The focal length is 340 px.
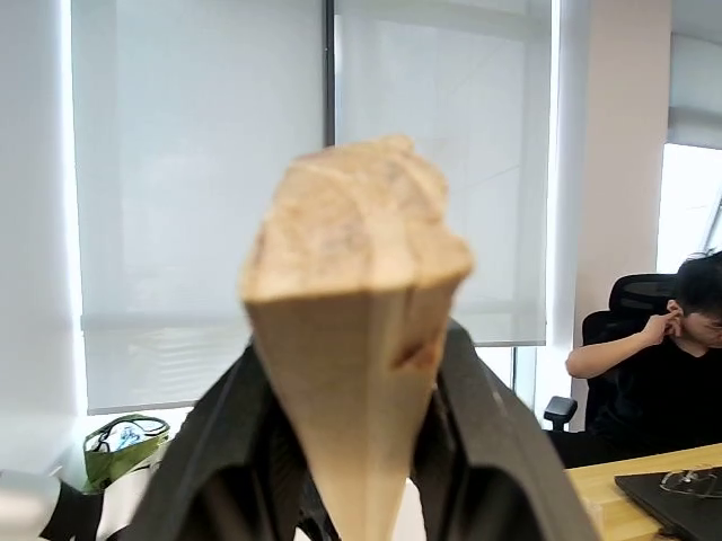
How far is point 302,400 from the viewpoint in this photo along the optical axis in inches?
2.41

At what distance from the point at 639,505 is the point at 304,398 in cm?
85.3

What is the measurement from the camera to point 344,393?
0.199 feet

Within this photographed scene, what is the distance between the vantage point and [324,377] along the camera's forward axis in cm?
6.0

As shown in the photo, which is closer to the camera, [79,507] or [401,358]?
[401,358]

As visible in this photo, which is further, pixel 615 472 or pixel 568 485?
pixel 615 472

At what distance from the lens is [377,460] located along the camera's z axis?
6.9cm

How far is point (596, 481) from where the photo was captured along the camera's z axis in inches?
27.50

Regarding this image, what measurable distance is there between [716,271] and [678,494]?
0.623 meters

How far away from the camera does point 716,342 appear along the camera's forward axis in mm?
936

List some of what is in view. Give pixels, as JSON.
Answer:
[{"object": "leg", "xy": [355, 258]}]

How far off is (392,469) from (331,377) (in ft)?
0.092

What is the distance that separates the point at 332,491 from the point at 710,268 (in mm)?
1263

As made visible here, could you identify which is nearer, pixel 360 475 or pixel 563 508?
pixel 563 508

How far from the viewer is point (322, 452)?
0.068 meters

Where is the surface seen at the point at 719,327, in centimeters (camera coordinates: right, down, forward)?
(97.2, 10.0, 91.4)

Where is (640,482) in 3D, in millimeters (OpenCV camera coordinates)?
(542, 373, 657)

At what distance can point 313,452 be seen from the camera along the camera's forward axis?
6.8 centimetres
